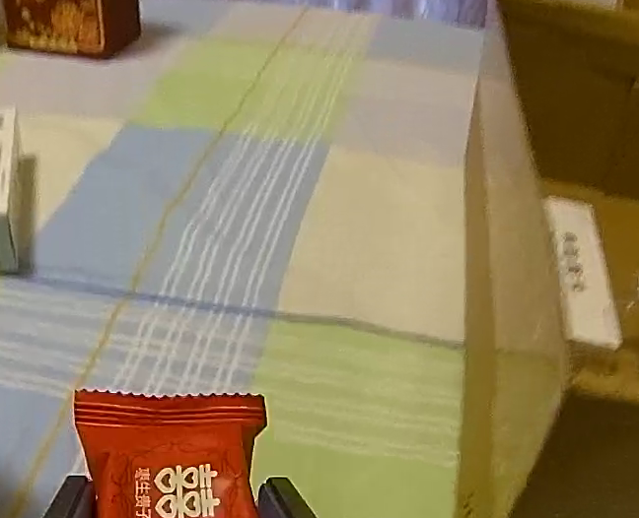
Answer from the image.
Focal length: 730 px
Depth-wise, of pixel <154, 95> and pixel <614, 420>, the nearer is pixel <614, 420>.
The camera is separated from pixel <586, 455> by 6.7 inches.
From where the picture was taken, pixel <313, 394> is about 12.7 inches away.
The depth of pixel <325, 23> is 27.1 inches.
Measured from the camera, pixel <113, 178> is 17.6 inches away.
